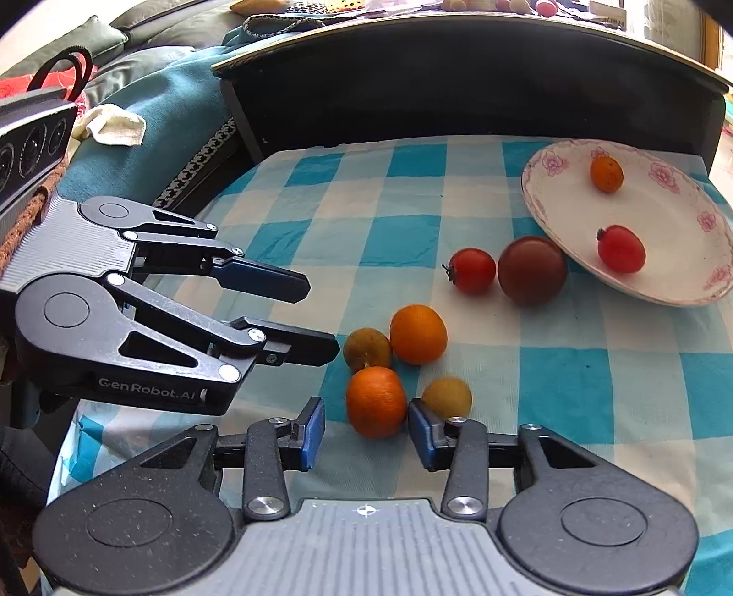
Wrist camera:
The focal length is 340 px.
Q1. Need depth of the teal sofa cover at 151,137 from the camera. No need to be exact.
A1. About 32 centimetres

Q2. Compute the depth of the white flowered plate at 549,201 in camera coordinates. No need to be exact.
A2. About 22 centimetres

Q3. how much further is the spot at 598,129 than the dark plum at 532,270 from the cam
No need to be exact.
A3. About 7 centimetres

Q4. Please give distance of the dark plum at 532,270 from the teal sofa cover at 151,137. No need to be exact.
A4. About 44 centimetres

